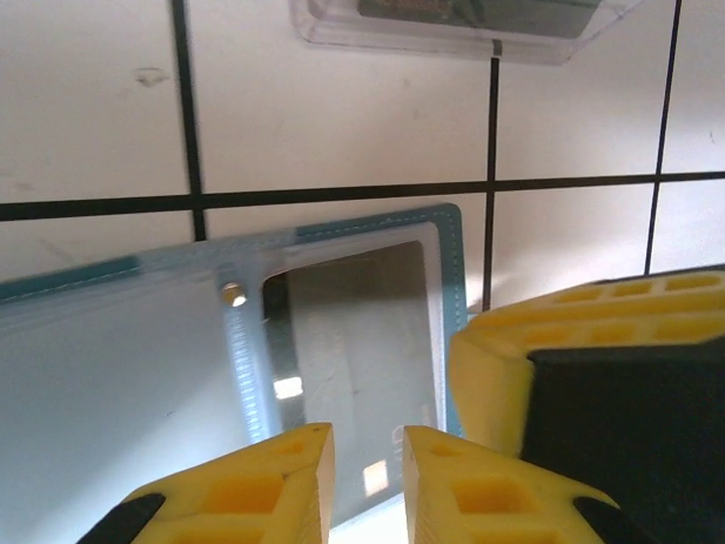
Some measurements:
Q1. Note to self: check how much farther the spot at pixel x=643, y=241 is from the camera than the pale grey credit card at x=353, y=334. [centimetres] A rough figure will do. Tell me briefly.
A1. Looks like 7 cm.

Q2. Could you figure out which of the spot at pixel x=371, y=257 and the spot at pixel x=212, y=128 is farther away? Tell me briefly.
A2. That would be the spot at pixel x=371, y=257.

Q3. In this picture, how far from the camera is the spot at pixel x=25, y=532? [centimetres] A rough figure will do. Tell me briefly.
A3. Approximately 11 cm.

Q4. Is the spot at pixel x=35, y=508 more distant from the camera than 30 cm? Answer yes or no.
A4. no

Q5. Any idea how far the spot at pixel x=118, y=216 is from the pale grey credit card at x=353, y=334? [centimetres] A rough figure will do. Tell me briefly.
A5. Best guess: 7 cm.

Q6. Report the depth value at the spot at pixel x=118, y=216. [centimetres] A rough figure will do. Tell me briefly.
A6. Approximately 11 cm.

Q7. What distance separates the spot at pixel x=96, y=380 from the spot at pixel x=35, y=508? [centimetres] A rough figure will do. Tell me briefly.
A7. Around 3 cm.

Q8. What is the true 3D distance from the spot at pixel x=371, y=257 to the spot at pixel x=212, y=128? [centimetres] A rough figure will do. Tell me briefly.
A8. Around 6 cm.

